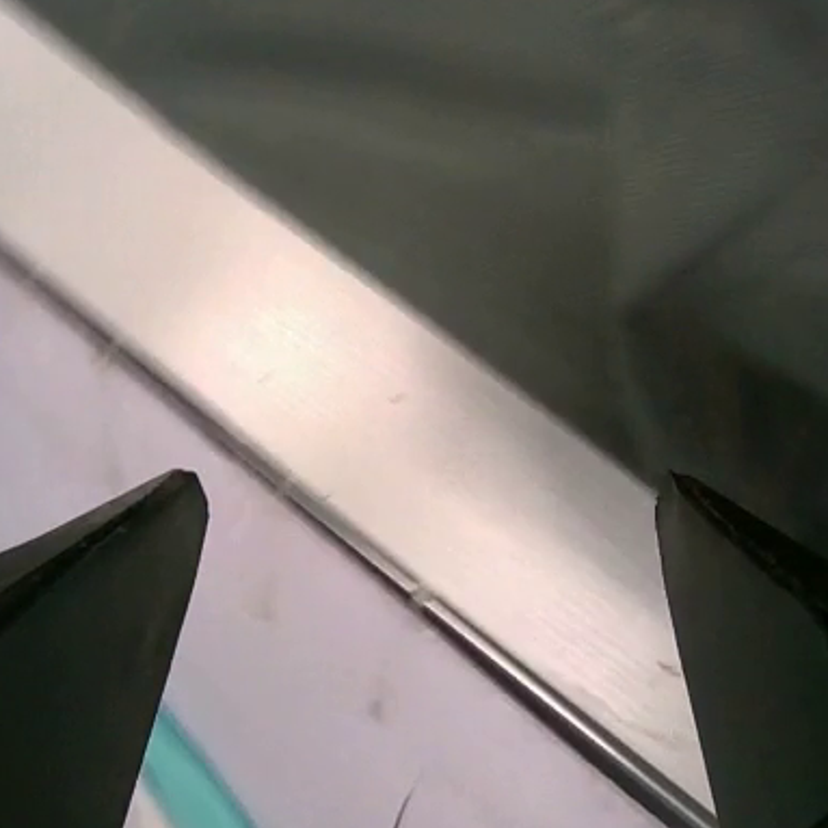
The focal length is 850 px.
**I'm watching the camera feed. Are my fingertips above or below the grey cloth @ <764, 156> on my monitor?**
In the frame, the fingertips are below the grey cloth @ <764, 156>.

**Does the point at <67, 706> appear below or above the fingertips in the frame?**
In the frame, the point at <67, 706> is below the fingertips.

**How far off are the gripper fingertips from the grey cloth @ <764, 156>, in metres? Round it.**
Distance is 0.09 metres.

